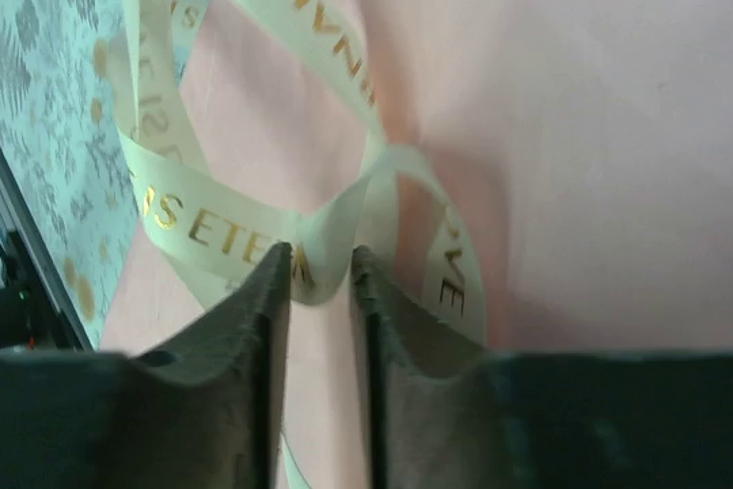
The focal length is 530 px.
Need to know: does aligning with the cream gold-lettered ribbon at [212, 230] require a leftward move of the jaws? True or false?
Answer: true
